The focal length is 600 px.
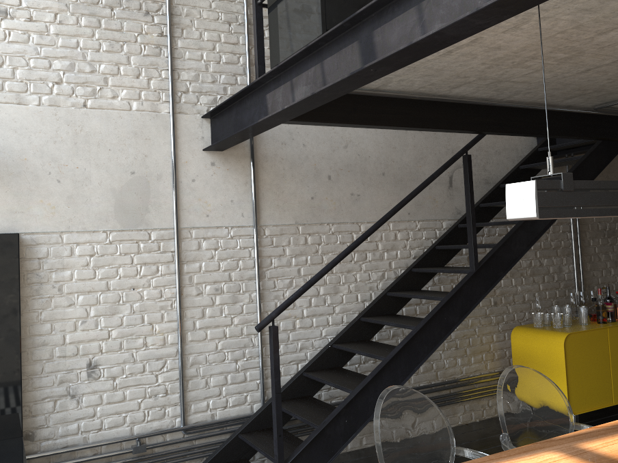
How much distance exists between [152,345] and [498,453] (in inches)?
93.4

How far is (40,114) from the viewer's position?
3699 millimetres

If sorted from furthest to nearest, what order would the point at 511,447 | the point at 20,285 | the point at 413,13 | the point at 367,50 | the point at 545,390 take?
the point at 20,285 > the point at 545,390 > the point at 511,447 > the point at 367,50 > the point at 413,13

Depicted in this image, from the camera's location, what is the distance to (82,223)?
3.79 m

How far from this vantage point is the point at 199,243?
13.6 ft

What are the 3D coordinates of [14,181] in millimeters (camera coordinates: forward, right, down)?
(3622, -1771, -303)

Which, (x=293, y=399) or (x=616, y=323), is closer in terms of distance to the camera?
(x=293, y=399)

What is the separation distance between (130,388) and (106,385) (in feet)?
0.50

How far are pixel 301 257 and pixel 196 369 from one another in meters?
1.09

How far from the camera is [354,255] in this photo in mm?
4717

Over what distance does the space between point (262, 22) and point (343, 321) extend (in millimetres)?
2336

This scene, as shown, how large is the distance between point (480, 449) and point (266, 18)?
11.7 ft

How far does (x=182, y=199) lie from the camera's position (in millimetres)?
4096

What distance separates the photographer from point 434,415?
2.64 m

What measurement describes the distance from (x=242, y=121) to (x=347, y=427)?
1922 millimetres

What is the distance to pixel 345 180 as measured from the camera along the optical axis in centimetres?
470

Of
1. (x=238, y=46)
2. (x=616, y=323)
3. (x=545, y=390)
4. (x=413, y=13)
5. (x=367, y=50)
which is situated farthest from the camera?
(x=616, y=323)

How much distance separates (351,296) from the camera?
15.4 ft

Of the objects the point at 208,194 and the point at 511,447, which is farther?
the point at 208,194

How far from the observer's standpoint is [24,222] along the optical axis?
3642mm

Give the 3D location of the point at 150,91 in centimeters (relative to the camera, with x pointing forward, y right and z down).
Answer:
(403, -107, -94)

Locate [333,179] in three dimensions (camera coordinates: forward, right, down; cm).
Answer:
(465, 19, -40)

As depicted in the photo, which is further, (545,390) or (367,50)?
(545,390)
